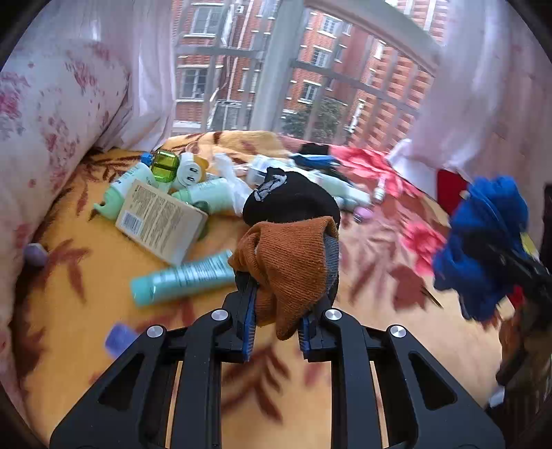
Looking through the camera, the surface at (x=397, y=168) is about 571 millimeters away.
Out of the beige box at (x=161, y=221) and the surface at (x=275, y=274), the one further from the camera is the beige box at (x=161, y=221).
distance from the surface at (x=268, y=382) to the surface at (x=254, y=200) is roughly 158 millimeters
Looking at the surface at (x=254, y=200) and the teal tube at (x=182, y=278), the one further back is the teal tube at (x=182, y=278).
The surface at (x=213, y=285) appears at a camera distance of 202 millimeters.
The estimated depth of the surface at (x=284, y=282) from the camera is 83 millimeters.
Comparing the surface at (x=268, y=382) with the surface at (x=270, y=297), the nearer to the camera is the surface at (x=270, y=297).
